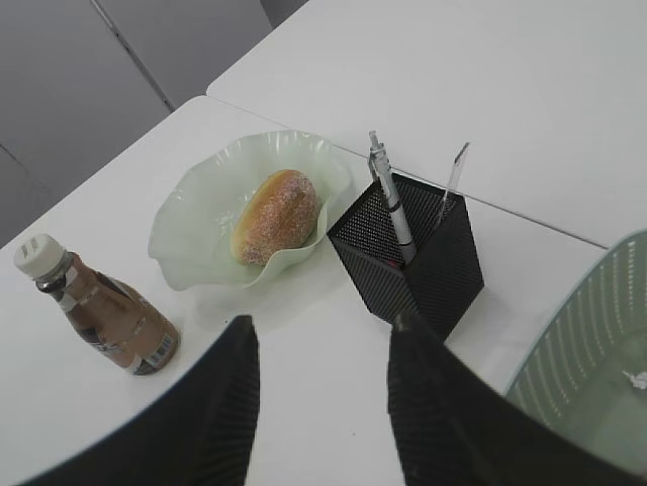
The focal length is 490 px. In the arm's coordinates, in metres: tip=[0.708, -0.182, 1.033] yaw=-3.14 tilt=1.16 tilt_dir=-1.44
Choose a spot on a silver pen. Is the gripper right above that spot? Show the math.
Silver pen: at (389, 197)
Going straight down, the gripper lands: below the picture
Error right in the picture ≈ 0.007 m
Error up in the picture ≈ 0.198 m
Picture right, in the arm's axes = (cos(yaw), sin(yaw)) = (cos(-3.14), sin(-3.14)) = (-1.000, -0.002)
Picture up, in the arm's axes = (-sin(yaw), cos(yaw)) = (0.002, -1.000)
Move = error right × picture right + error up × picture up = 0.007 × (-1.000, -0.002) + 0.198 × (0.002, -1.000) = (-0.007, -0.198) m
Target = tip + move = (0.708, -0.182) + (-0.007, -0.198) = (0.701, -0.380) m
Distance to move = √((-0.007)² + (-0.198)²) = 0.198 m
Lined up (within 0.02 m)? 0.198 ≥ 0.02, so no
